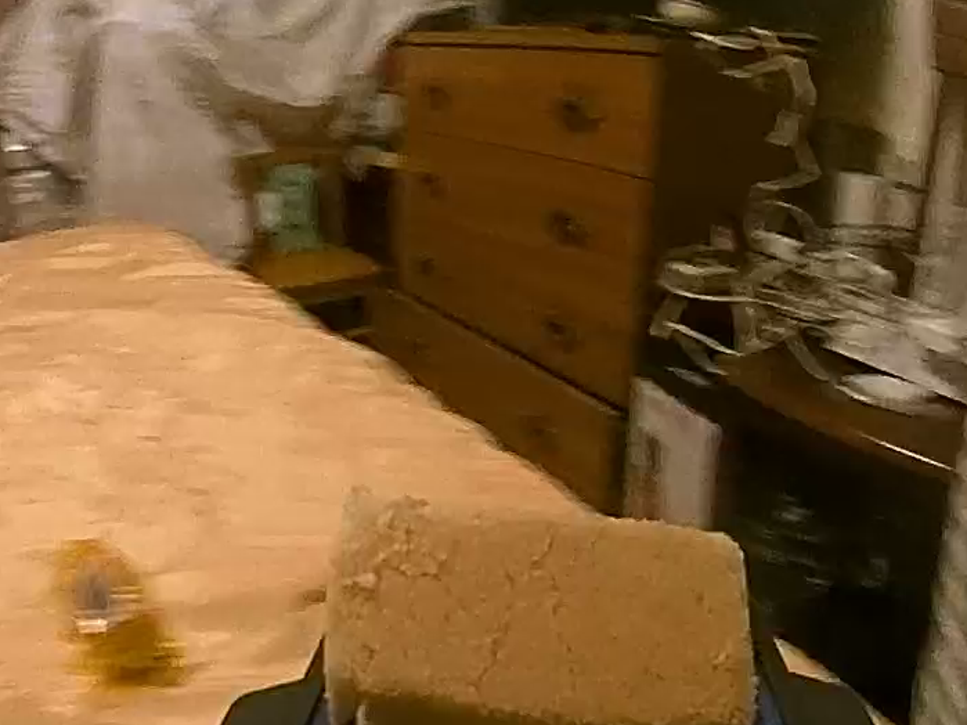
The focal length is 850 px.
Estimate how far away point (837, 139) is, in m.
1.347
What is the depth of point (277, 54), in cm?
186.4
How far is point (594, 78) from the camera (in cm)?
132.9
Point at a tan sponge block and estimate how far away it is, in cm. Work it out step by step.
Location: (544, 657)
Endpoints: (327, 630), (753, 677)
Apparent size = √((753 - 327)² + (677 - 630)²) = 429 px
Actual size ≈ 5.0 cm
Distance = focal length × actual size / apparent size = 850 × 5.0 / 429 = 9.9 cm
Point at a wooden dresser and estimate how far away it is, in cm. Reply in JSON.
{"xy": [559, 158], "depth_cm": 144.0}
